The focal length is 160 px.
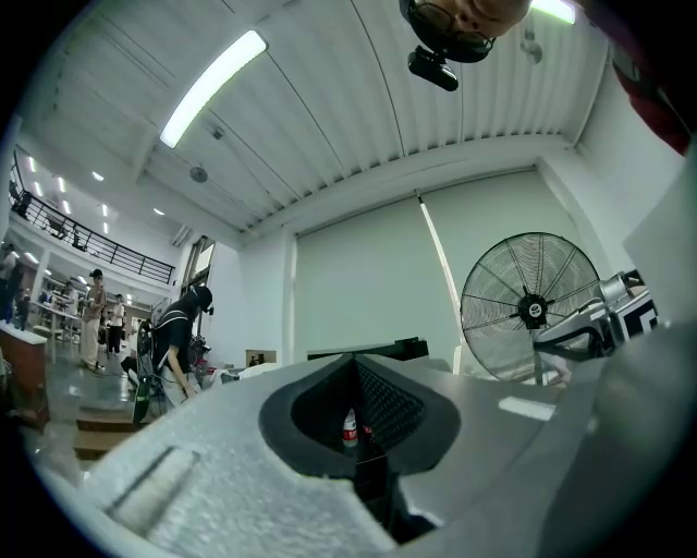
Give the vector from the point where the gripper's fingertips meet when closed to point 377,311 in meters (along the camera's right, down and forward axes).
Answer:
(0.251, 0.291, 1.452)

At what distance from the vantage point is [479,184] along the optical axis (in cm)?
149.2

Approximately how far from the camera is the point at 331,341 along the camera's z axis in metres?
1.64

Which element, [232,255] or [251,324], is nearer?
[251,324]

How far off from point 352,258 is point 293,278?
819 mm

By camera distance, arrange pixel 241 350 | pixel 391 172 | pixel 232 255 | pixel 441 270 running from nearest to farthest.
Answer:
1. pixel 441 270
2. pixel 391 172
3. pixel 241 350
4. pixel 232 255

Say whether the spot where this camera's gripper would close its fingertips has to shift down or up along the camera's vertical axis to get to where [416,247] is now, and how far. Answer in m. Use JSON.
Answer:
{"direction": "up", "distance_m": 0.335}

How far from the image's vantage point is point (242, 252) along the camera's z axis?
8.244 ft

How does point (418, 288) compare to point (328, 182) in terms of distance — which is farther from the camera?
point (328, 182)

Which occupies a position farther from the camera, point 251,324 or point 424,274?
point 251,324

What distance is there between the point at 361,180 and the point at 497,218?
1.56 metres

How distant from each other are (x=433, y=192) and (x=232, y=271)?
3235 millimetres

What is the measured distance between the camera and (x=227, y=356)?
194.4 centimetres

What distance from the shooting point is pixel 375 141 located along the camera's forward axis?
4.747ft

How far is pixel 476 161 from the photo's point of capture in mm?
1383

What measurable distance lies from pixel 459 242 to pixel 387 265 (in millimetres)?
761

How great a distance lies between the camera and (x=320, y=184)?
75.67 inches

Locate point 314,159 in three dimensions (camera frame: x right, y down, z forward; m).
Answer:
(-0.402, -1.281, 1.576)

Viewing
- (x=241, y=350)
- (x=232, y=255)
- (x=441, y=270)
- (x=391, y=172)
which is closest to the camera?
(x=441, y=270)

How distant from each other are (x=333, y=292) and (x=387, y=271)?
0.62 meters

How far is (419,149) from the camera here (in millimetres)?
1549

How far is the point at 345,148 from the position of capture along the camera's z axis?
1508 millimetres

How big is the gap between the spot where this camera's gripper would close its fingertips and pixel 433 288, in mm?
1513

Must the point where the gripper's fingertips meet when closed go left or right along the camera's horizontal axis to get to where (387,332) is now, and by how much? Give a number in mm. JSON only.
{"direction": "right", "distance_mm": 331}

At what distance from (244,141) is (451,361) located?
2.83 m

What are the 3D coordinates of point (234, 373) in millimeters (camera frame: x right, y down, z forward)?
(-1048, 885, 1179)

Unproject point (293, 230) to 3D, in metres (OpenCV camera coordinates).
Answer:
(-0.829, -0.657, 2.276)
